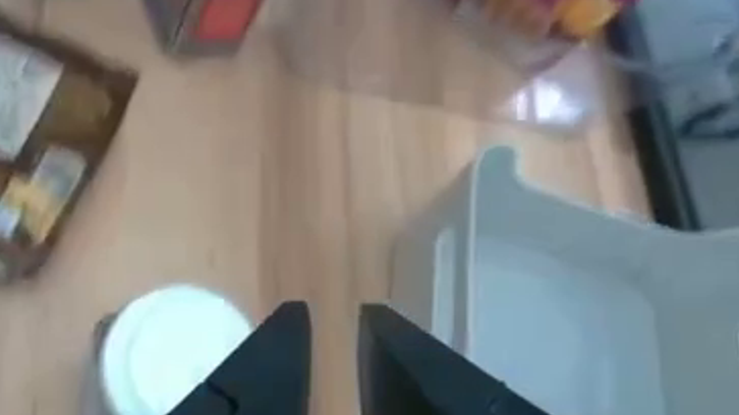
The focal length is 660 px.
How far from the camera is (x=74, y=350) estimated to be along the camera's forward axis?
0.262 metres

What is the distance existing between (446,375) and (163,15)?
288mm

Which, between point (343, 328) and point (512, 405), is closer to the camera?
point (512, 405)

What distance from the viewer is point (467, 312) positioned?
269 mm

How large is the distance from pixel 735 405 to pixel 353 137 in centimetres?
24.3

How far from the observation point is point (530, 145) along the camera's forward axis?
0.434m

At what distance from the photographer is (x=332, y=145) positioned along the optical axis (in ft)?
1.188

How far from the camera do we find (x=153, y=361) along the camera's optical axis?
0.575 feet

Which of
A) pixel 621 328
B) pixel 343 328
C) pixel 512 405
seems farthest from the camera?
pixel 621 328

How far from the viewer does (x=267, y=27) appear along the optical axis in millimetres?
372

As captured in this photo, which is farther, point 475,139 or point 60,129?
point 475,139

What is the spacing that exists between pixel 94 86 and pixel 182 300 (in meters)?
0.169

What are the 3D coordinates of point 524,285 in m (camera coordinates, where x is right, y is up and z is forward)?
(0.085, -0.044, 0.386)

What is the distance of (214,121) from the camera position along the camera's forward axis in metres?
0.334

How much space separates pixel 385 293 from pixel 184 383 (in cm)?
17.6

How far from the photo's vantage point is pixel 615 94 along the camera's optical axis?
0.425 meters

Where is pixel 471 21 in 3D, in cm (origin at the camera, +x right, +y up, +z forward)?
(6.4, 12.0, 43.8)

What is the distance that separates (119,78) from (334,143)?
4.66 inches

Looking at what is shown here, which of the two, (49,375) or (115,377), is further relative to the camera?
(49,375)

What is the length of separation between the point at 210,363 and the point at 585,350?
0.873ft

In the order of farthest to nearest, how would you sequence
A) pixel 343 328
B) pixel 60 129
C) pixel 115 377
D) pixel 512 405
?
1. pixel 343 328
2. pixel 60 129
3. pixel 115 377
4. pixel 512 405

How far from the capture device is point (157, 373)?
0.174m

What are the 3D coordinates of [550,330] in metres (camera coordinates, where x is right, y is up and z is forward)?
(0.099, -0.069, 0.383)
